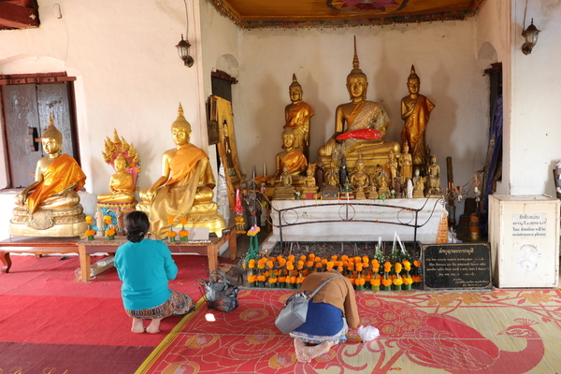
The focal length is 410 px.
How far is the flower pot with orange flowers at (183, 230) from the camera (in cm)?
482.8
